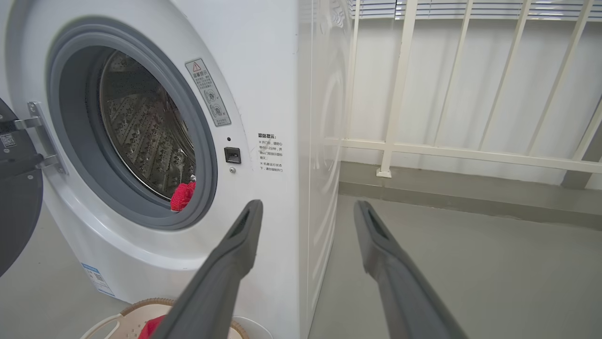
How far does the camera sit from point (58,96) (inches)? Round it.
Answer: Estimated at 16in.
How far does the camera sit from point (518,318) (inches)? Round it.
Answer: Estimated at 25in.
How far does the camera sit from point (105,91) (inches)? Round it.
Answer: Estimated at 19in.
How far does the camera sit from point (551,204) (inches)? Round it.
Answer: Estimated at 40in.
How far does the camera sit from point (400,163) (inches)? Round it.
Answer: Estimated at 55in.
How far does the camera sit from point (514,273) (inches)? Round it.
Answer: Estimated at 30in.
